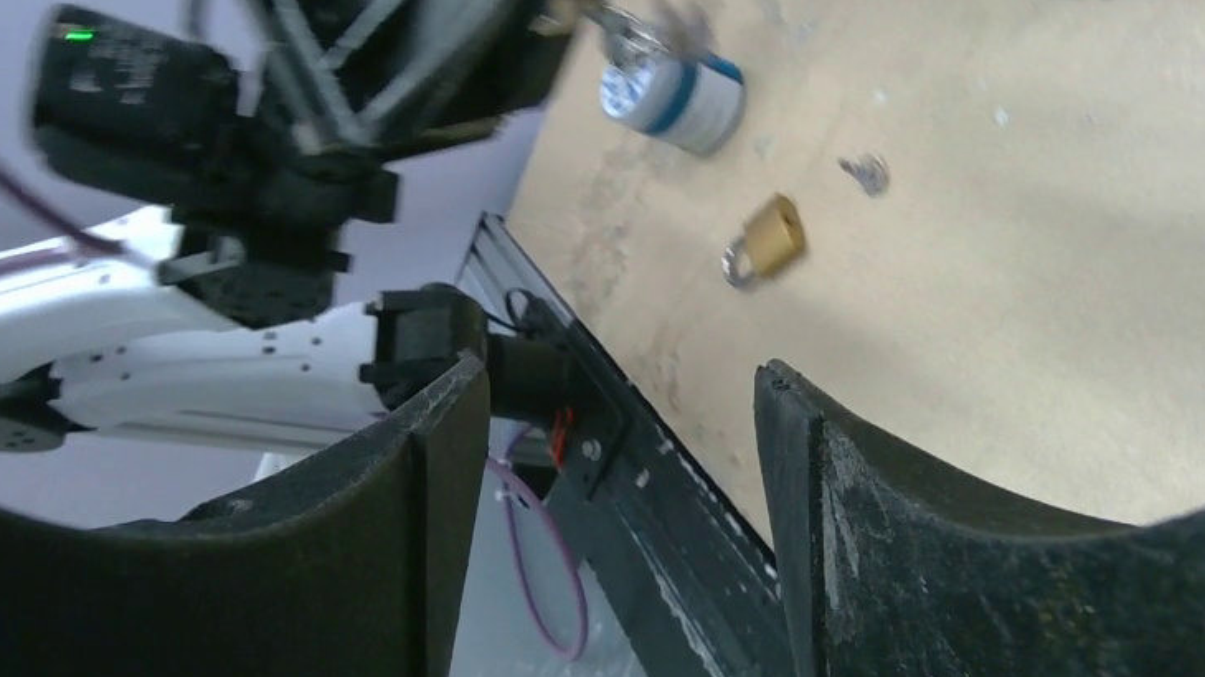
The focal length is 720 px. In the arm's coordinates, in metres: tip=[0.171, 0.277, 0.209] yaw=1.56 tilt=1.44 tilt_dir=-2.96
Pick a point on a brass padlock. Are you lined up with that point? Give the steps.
Brass padlock: pixel (768, 246)
Where the gripper would land, going straight down: (1087, 478)
Offset right in the picture: about -0.123 m
Offset up in the picture: about 0.145 m
Picture right, in the arm's axes = (cos(yaw), sin(yaw)) = (cos(1.56), sin(1.56)) = (0.011, 1.000)
Picture up, in the arm's axes = (-sin(yaw), cos(yaw)) = (-1.000, 0.011)
Move = offset right * picture right + offset up * picture up = -0.123 * (0.011, 1.000) + 0.145 * (-1.000, 0.011) = (-0.146, -0.121) m
New position = tip + move = (0.171, 0.277) + (-0.146, -0.121) = (0.025, 0.156) m
Length of the move = sqrt((-0.146)^2 + (-0.121)^2) = 0.190 m
Lined up (within 0.02 m)? 0.190 >= 0.02, so no
